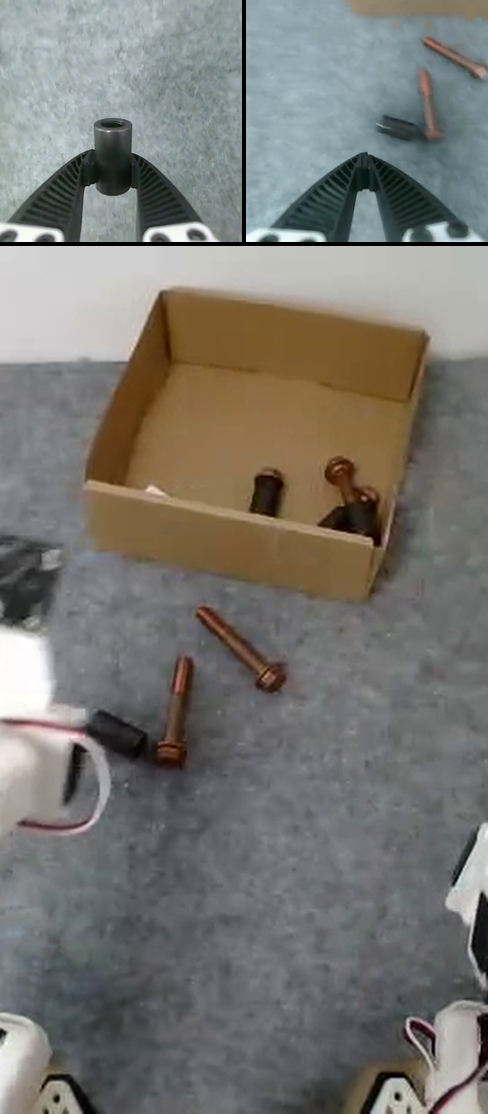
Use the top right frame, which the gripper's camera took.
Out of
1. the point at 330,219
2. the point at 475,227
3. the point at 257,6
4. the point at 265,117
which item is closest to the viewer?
the point at 330,219

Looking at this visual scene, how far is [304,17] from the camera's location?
0.273m

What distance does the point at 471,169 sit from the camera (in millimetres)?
216

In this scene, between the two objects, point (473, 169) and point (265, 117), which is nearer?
point (473, 169)

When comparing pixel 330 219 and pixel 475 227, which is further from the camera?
pixel 475 227

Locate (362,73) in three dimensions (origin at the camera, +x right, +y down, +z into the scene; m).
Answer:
(-0.005, -0.050, 0.249)

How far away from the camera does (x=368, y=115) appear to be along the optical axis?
0.780ft

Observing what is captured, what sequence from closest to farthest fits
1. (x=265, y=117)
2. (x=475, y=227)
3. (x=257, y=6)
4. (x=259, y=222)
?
(x=475, y=227) → (x=259, y=222) → (x=265, y=117) → (x=257, y=6)

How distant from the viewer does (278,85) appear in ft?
0.837

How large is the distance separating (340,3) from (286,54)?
8.6cm

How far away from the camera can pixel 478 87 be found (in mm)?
233

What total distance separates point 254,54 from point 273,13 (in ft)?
0.179

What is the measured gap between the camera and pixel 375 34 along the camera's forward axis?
0.851ft

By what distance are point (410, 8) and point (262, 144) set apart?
20.9cm

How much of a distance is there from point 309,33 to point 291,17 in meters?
0.032

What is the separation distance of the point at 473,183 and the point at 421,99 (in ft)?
0.310

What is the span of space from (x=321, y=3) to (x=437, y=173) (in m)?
0.229

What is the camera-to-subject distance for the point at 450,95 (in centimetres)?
23.4

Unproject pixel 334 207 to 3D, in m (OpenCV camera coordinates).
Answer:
(-0.012, 0.033, 0.091)

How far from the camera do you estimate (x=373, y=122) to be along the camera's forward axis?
0.236 m

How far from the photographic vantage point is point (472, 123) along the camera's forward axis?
0.226 m

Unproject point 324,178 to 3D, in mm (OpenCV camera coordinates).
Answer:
(-19, 26, 109)
